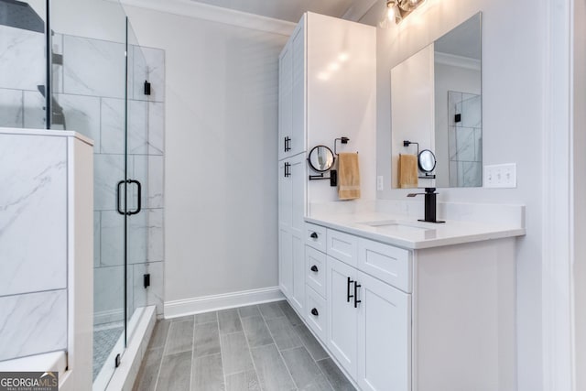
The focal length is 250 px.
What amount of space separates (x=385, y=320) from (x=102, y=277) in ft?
4.76

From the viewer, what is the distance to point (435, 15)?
156 cm

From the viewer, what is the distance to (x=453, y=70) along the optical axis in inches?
57.1

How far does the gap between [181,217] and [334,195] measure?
1.37m

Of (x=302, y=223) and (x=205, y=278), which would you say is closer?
(x=302, y=223)

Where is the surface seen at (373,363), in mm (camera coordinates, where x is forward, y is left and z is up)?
(1126, -359, -756)

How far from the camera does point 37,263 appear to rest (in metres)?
0.79

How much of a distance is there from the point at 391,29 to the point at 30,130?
7.15 feet

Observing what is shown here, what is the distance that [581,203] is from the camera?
101 cm

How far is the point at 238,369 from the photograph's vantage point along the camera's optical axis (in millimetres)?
1541

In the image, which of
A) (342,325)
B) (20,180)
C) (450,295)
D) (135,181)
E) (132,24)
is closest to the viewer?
(20,180)

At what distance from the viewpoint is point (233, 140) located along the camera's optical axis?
7.80 ft

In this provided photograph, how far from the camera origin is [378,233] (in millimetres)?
1088

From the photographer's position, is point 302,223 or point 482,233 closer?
point 482,233

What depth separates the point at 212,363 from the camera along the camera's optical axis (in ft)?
5.25

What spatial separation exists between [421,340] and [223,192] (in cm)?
191

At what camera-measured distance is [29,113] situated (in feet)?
3.75

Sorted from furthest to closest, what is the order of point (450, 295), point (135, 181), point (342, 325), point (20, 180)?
point (135, 181)
point (342, 325)
point (450, 295)
point (20, 180)

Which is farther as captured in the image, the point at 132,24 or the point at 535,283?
the point at 132,24

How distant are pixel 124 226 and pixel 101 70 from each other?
103cm

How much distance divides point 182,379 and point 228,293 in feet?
2.98

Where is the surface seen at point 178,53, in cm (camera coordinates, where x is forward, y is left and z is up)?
(222, 102, 126)

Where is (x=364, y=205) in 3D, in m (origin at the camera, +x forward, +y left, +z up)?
(2.01, -0.57, -0.08)
